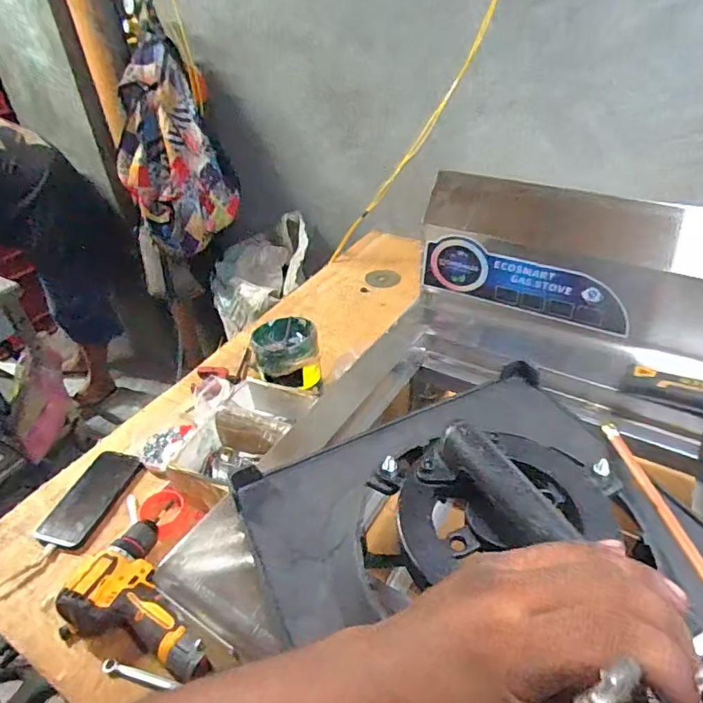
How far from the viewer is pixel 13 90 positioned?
179.2 cm

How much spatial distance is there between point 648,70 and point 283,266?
40.07 inches

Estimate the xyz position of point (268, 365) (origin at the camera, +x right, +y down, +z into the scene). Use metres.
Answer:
(-0.140, 0.024, 0.861)

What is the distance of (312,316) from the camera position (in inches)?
45.92

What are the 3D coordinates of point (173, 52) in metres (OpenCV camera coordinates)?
(-0.465, -0.778, 1.336)

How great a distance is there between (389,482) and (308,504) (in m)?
0.077

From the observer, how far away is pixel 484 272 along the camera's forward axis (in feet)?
1.940

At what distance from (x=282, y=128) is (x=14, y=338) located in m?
1.070

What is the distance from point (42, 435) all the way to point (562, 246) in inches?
67.48

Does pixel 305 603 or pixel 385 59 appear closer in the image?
pixel 305 603

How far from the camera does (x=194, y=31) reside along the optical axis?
134.2 cm

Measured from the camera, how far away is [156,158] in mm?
1363

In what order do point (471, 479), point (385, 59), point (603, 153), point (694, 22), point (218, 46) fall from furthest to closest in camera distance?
point (218, 46) > point (385, 59) > point (603, 153) > point (694, 22) > point (471, 479)

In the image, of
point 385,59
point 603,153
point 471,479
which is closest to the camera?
point 471,479

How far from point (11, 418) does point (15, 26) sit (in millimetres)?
1233

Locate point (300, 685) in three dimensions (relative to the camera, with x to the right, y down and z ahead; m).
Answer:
(-0.024, 0.159, 0.244)

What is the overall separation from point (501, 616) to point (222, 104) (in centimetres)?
149.9

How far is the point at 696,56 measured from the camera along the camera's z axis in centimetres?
84.7

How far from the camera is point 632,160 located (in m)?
0.963

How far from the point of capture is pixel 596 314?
21.42 inches

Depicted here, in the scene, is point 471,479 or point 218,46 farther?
point 218,46

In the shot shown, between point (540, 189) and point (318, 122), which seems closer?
point (540, 189)

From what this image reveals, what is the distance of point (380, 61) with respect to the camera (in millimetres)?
1240
